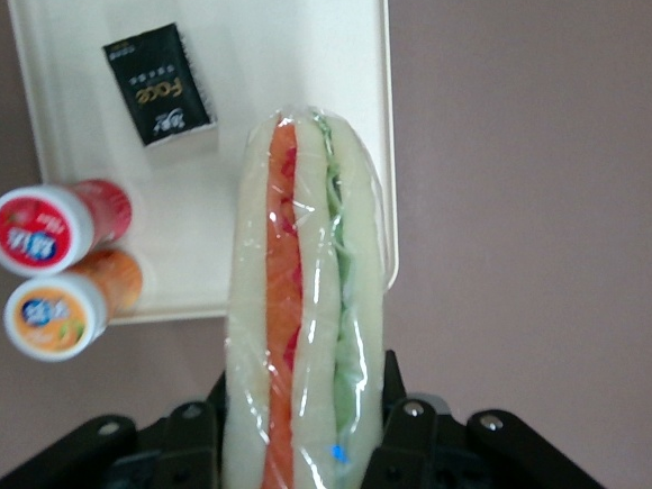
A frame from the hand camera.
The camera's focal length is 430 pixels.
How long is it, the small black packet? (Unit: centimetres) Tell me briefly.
It's 7.1 cm long.

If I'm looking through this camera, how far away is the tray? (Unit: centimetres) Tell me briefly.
Roughly 32.7 cm from the viewpoint.

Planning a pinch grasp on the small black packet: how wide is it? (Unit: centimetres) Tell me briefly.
5.0 cm wide.

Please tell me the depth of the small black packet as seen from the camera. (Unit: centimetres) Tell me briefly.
Depth: 29.7 cm.

